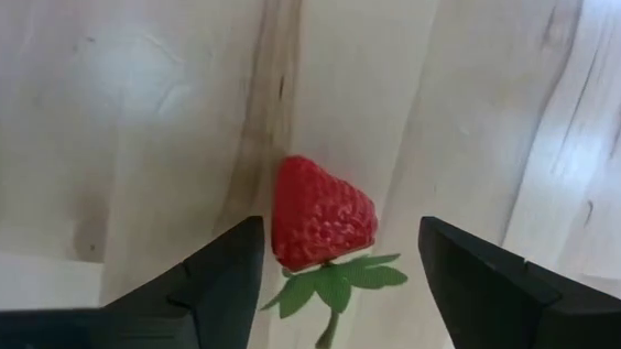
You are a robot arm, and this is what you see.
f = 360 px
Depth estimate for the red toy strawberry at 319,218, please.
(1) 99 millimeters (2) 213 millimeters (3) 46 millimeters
1
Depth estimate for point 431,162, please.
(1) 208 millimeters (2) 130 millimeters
2
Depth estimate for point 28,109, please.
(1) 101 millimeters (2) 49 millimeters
1
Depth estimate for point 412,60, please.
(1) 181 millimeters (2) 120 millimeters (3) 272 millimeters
2
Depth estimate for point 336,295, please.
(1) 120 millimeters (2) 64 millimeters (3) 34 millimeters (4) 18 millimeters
1
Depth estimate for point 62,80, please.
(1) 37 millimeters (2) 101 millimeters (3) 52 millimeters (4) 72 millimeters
2
